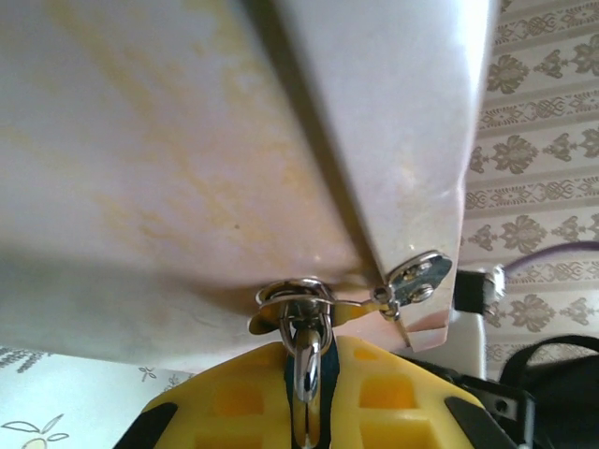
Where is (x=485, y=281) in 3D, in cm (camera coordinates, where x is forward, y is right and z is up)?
(19.9, 10.0, -3.1)

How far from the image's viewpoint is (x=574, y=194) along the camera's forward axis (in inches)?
24.02

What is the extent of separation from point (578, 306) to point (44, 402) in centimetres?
75.5

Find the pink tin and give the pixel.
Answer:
(188, 140)

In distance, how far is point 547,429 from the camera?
21.1cm

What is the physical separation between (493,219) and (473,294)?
1.690 feet

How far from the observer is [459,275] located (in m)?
0.20

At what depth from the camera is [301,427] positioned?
0.06 m

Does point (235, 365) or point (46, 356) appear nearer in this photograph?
point (235, 365)

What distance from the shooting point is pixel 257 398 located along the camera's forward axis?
2.62 inches

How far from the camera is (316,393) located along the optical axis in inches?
2.52

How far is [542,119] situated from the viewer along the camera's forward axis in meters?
0.62

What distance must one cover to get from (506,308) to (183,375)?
641 mm

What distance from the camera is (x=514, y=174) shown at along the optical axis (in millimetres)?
635

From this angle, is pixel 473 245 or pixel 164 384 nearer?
pixel 164 384

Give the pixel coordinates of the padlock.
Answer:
(308, 359)

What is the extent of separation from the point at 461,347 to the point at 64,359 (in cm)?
19.1

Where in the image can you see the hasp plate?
[420,279]

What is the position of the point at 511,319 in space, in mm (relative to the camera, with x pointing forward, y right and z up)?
(650, 375, -170)

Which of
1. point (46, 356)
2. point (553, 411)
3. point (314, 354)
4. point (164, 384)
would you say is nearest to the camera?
point (314, 354)
